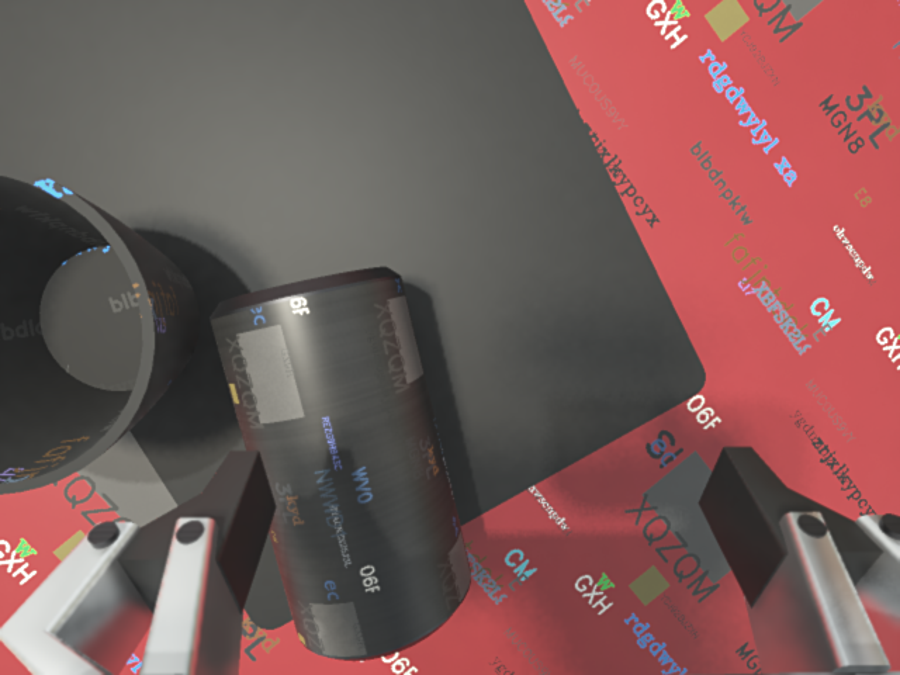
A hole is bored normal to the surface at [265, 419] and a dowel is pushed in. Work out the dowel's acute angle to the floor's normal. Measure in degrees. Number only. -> 31
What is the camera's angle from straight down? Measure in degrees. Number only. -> 6
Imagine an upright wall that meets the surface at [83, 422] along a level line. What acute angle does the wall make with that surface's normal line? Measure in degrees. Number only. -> 77
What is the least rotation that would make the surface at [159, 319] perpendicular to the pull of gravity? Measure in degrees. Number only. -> 83
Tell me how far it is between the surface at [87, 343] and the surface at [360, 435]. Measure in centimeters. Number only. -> 13.3
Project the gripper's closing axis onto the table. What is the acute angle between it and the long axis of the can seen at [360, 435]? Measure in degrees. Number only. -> 77
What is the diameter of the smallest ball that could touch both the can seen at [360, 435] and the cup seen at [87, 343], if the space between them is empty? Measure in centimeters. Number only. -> 1.0
